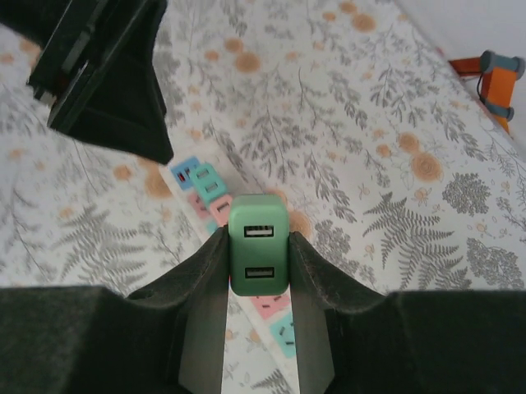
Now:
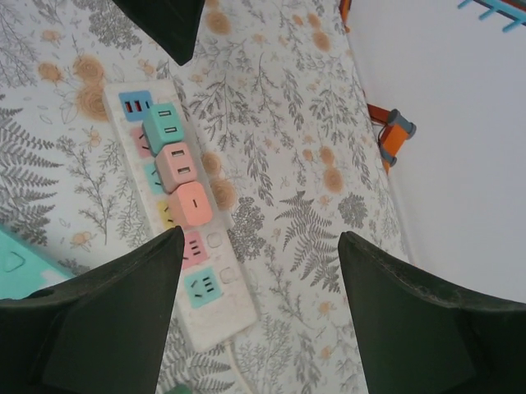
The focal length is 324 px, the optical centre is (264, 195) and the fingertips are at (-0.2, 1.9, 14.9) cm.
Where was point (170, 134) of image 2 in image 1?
[212, 191]
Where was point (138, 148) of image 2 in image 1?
[197, 212]
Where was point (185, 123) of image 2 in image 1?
[231, 173]
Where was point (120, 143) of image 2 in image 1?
[183, 212]
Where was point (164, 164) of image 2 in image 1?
[216, 221]
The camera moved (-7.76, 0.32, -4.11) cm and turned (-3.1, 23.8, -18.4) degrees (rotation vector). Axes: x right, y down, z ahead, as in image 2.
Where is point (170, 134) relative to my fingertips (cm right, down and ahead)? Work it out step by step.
Match in image 1: (212, 191)
Lens distortion: small
Corrected for the turn = (212, 191) rotated by (3.1, -23.8, 18.4) degrees = (65, 128)
Parallax in x = 65 − 170 = -105 px
Pixels from centre = 65 − 264 = -199 px
Depth = (focal length × move right − pixels from centre × move ahead) / parallax = (324 × (-7.76) − (-199) × (-4.11)) / (-105) = (-2514.24 − 817.89) / (-105) = -3332.13 / (-105) = 31.7 cm
Right of the camera = (x − centre x) × depth / focal length = (170 − 264) × 31.7 / 324 = -9.2 cm
Down from the camera = (y − centre y) × depth / focal length = (134 − 195) × 31.7 / 324 = -6.0 cm
From the fingertips = (right, down, depth) − fingertips = (-9.2, -6.0, 31.7) − (-0.2, 1.9, 14.9) = (-9.0, -7.9, 16.8) cm
Between the fingers? no
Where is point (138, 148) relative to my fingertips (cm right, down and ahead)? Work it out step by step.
Match in image 1: (197, 212)
Lens distortion: small
Corrected for the turn = (197, 212) rotated by (3.1, -23.8, 18.4) degrees = (36, 145)
Parallax in x = 36 − 138 = -102 px
Pixels from centre = 36 − 264 = -228 px
Depth = (focal length × move right − pixels from centre × move ahead) / parallax = (324 × (-7.76) − (-228) × (-4.11)) / (-102) = (-2514.24 − 937.08) / (-102) = -3451.32 / (-102) = 33.8 cm
Right of the camera = (x − centre x) × depth / focal length = (138 − 264) × 33.8 / 324 = -13.1 cm
Down from the camera = (y − centre y) × depth / focal length = (148 − 195) × 33.8 / 324 = -4.9 cm
From the fingertips = (right, down, depth) − fingertips = (-13.1, -4.9, 33.8) − (-0.2, 1.9, 14.9) = (-12.9, -6.8, 18.9) cm
Between the fingers? no
